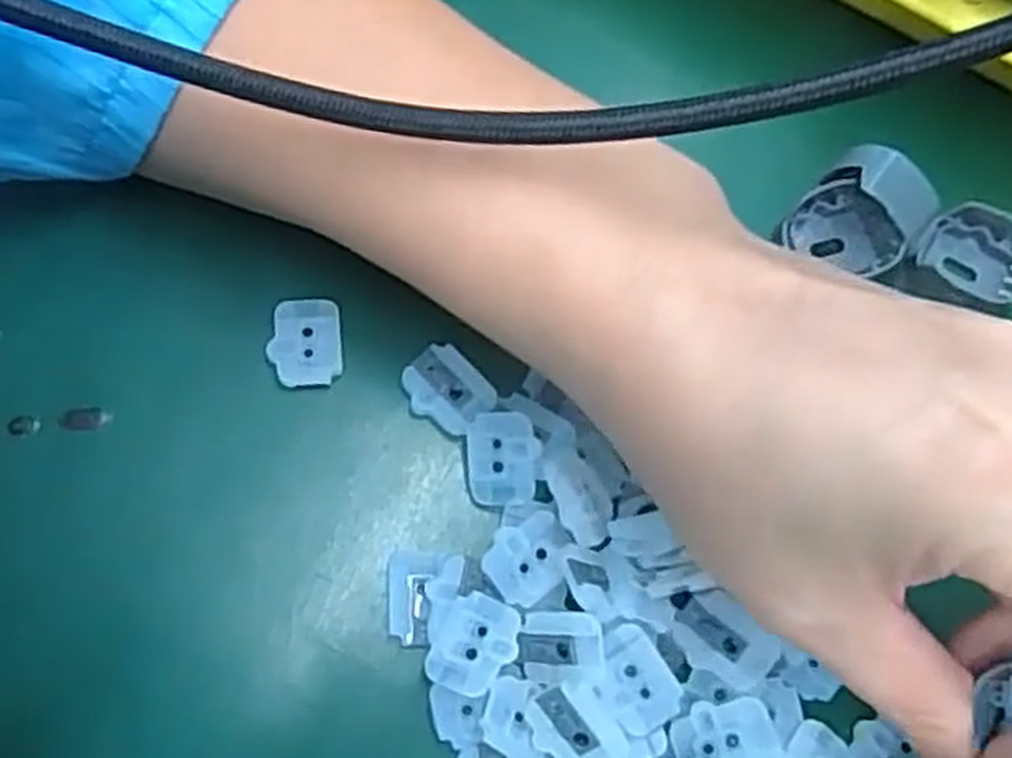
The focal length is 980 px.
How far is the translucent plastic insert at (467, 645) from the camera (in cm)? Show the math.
Endpoints: (472, 592), (472, 698)
Actual size ≈ 2.3 cm
Apparent size = 698 - 592 = 106 px
Distance = focal length × actual size / apparent size = 980 × 2.3 / 106 = 21.3 cm
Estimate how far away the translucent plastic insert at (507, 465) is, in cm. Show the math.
Endpoints: (502, 410), (502, 508)
Actual size ≈ 2.3 cm
Apparent size = 508 - 410 = 98 px
Distance = focal length × actual size / apparent size = 980 × 2.3 / 98 = 23.0 cm
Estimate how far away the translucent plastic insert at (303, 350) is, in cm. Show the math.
Endpoints: (304, 299), (303, 389)
Actual size ≈ 2.2 cm
Apparent size = √((304 - 303)² + (389 - 299)²) = 90 px
Distance = focal length × actual size / apparent size = 980 × 2.2 / 90 = 24.0 cm
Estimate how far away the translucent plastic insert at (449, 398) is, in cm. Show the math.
Endpoints: (406, 367), (467, 430)
Actual size ≈ 2.1 cm
Apparent size = √((467 - 406)² + (430 - 367)²) = 88 px
Distance = focal length × actual size / apparent size = 980 × 2.1 / 88 = 23.4 cm
